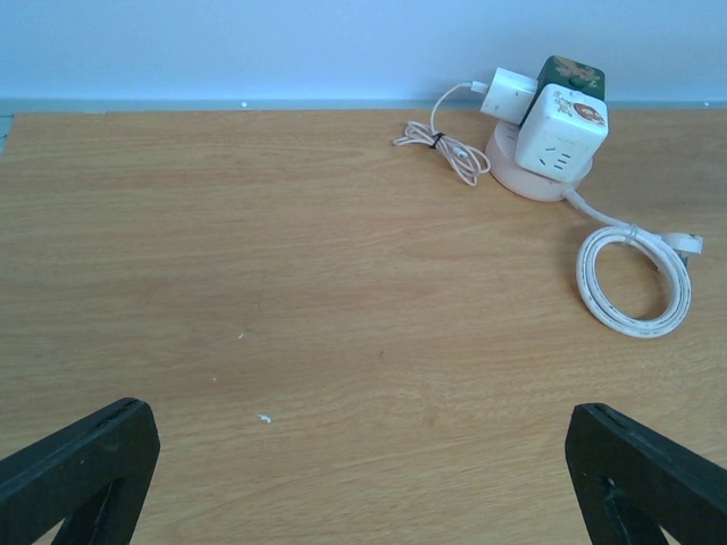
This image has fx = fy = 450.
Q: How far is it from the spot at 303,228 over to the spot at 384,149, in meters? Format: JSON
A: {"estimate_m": 0.131}
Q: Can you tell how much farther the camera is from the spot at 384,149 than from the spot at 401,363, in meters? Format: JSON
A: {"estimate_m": 0.123}
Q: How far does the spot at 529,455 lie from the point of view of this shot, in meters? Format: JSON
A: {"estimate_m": 0.296}
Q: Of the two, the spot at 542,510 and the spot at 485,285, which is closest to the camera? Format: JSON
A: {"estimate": "spot at 542,510"}
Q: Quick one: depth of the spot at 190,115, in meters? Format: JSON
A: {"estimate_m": 0.430}
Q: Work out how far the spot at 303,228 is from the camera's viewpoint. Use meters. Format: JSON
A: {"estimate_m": 0.374}
